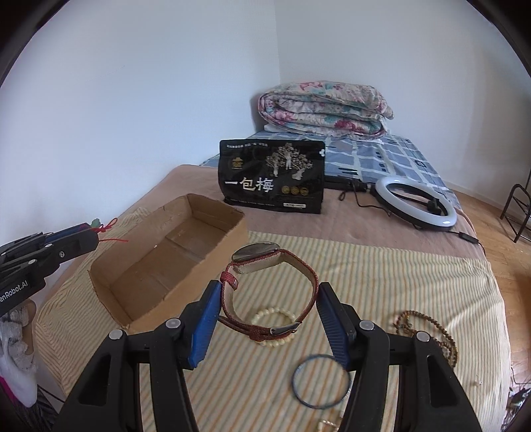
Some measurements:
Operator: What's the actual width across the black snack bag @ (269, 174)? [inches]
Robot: From the image, the width of the black snack bag @ (269, 174) is estimated at 6.0in.
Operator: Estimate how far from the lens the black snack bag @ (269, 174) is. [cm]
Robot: Relative to the camera, the black snack bag @ (269, 174) sits at a depth of 42.8cm.
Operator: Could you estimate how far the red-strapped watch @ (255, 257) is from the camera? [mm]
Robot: The depth of the red-strapped watch @ (255, 257) is 126mm.
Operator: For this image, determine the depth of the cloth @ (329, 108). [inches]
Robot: In this image, the depth of the cloth @ (329, 108) is roughly 36.3in.
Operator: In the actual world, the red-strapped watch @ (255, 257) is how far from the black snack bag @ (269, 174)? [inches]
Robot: The real-world distance between the red-strapped watch @ (255, 257) and the black snack bag @ (269, 174) is approximately 13.1in.
